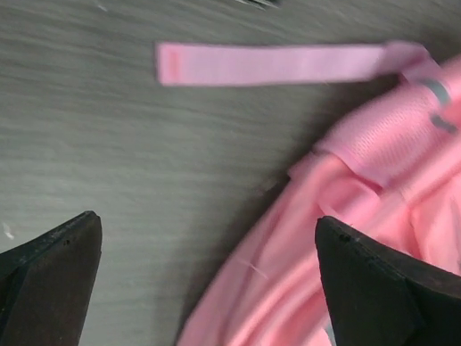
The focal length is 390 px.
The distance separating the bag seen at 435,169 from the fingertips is 8 in.
